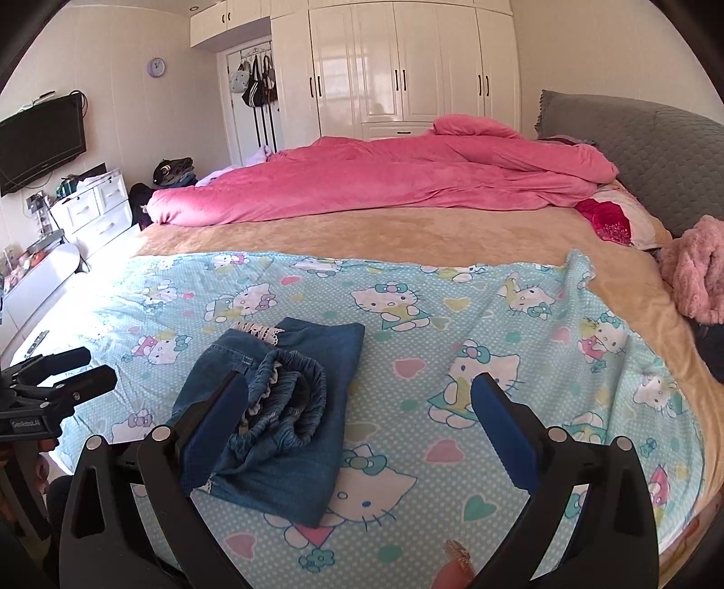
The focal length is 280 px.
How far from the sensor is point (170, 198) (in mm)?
778

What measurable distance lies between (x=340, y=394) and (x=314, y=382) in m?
0.03

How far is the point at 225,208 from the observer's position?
2.501 feet

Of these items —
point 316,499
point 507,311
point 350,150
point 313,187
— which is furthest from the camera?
point 350,150

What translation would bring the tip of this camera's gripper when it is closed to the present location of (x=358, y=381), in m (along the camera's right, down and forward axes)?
(-0.002, 0.054, 0.166)

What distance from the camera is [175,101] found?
1.79 metres

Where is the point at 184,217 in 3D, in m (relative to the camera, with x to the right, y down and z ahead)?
(-0.607, -0.280, 0.799)

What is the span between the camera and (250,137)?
286.6cm

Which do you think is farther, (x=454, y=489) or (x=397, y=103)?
(x=397, y=103)

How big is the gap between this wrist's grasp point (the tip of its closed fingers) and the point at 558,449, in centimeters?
9.3

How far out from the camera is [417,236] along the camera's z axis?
23.25 inches

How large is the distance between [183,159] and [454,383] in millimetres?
2705

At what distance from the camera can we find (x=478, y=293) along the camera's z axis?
0.40m

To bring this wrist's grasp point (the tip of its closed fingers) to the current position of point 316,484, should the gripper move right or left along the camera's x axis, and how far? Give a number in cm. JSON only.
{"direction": "left", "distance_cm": 3.4}

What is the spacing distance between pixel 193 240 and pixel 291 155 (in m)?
0.59

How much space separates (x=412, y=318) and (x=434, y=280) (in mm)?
97

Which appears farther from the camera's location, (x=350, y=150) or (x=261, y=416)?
(x=350, y=150)

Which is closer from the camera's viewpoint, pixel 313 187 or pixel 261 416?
pixel 261 416

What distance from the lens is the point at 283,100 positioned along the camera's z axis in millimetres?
2124

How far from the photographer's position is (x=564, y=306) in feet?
1.11

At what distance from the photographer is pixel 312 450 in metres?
0.21

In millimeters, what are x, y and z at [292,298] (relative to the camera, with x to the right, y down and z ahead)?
(-106, 0, 431)

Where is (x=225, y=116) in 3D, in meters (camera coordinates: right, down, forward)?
(-1.688, -2.293, 2.660)

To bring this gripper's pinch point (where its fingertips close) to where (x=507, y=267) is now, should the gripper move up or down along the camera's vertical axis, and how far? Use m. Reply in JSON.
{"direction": "up", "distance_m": 0.092}

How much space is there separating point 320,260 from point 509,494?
46.4 cm

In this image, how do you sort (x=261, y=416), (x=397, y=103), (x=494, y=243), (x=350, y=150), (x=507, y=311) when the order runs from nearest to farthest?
1. (x=261, y=416)
2. (x=507, y=311)
3. (x=494, y=243)
4. (x=350, y=150)
5. (x=397, y=103)

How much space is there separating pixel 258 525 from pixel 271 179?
874 mm
